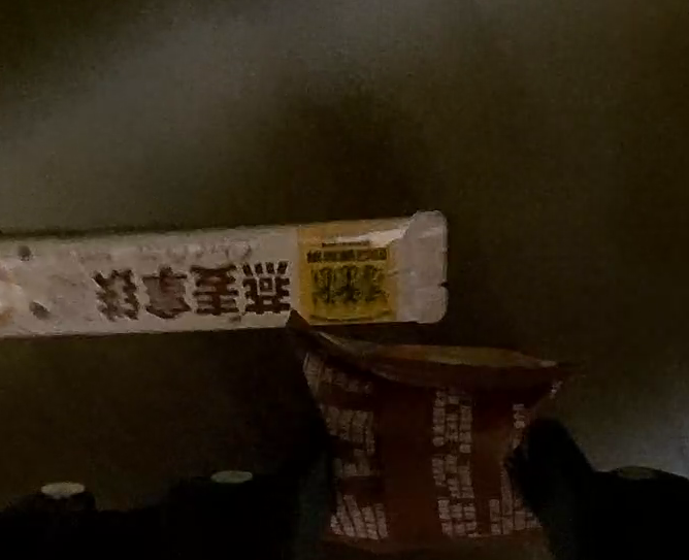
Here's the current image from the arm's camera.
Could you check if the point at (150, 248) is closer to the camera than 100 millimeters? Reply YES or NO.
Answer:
NO
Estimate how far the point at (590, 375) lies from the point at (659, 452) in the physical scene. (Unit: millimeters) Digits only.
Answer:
28
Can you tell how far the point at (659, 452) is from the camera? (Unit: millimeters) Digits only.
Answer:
168
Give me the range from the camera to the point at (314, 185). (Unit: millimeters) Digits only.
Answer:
153
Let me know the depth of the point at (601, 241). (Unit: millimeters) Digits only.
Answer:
158
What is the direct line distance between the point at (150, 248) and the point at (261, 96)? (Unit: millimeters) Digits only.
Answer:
38
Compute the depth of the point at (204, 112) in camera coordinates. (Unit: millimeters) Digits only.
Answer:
150
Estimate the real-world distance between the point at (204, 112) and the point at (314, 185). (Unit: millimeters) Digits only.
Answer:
26
